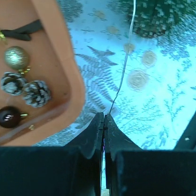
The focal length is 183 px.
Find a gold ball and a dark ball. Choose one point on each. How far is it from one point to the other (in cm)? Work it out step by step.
Gold ball: at (16, 57), depth ≈ 28.3 cm
Dark ball: at (8, 117), depth ≈ 28.9 cm
Offset in the image plane ≈ 9.6 cm
Depth offset = 28.9 - 28.3 = 0.6 cm
Total distance = √(offset in the image plane² + depth offset²) = √(9.6² + 0.6²) = 9.6 cm
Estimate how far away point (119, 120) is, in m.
0.123
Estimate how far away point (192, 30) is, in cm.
31.0
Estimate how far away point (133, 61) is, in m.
0.315
